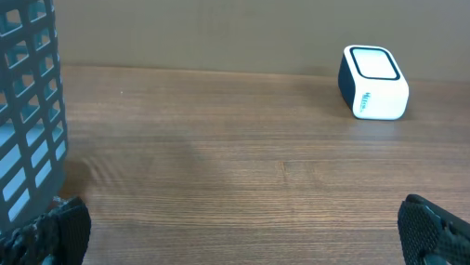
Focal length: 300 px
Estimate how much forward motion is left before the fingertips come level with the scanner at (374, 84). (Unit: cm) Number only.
36.9
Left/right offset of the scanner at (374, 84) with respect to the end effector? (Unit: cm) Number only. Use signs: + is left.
-20.0
